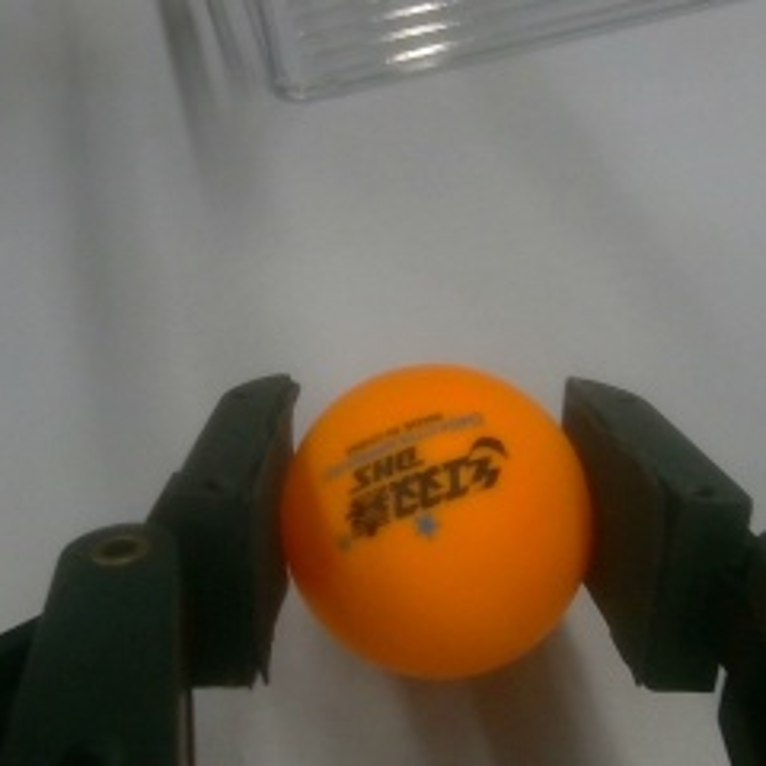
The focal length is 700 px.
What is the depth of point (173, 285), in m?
0.16
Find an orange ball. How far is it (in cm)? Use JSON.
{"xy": [435, 518], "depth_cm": 6.2}
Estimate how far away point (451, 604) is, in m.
0.06
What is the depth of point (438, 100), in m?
0.19
